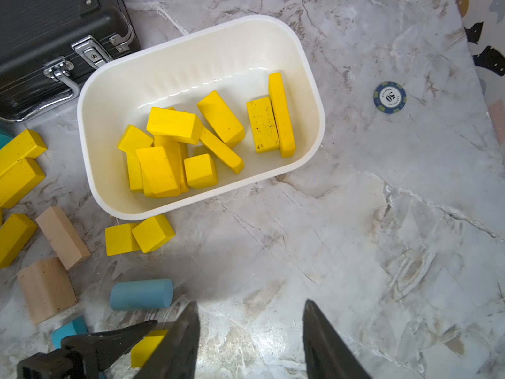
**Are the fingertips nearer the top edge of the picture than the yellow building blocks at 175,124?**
no

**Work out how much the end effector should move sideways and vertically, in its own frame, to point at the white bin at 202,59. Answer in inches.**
left by 2.4 in, then up by 4.1 in

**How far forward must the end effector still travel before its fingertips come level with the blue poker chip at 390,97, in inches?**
about 9.3 in

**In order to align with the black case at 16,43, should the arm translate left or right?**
left

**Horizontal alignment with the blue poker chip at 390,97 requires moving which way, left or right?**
right

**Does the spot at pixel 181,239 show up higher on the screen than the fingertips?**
yes

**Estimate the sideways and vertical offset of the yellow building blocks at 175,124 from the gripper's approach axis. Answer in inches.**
left by 3.2 in, then up by 1.8 in

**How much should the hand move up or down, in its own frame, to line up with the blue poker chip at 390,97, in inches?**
up by 2.6 in

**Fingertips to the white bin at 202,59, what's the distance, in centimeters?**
about 26.2 cm

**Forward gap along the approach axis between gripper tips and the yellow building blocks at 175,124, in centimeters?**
about 16.8 cm

